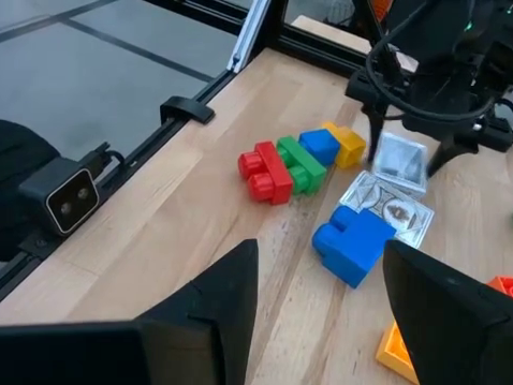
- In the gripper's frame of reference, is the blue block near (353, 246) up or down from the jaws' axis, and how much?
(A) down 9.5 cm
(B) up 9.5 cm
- (A)
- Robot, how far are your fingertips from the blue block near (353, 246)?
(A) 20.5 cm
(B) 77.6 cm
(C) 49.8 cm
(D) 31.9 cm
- (A)
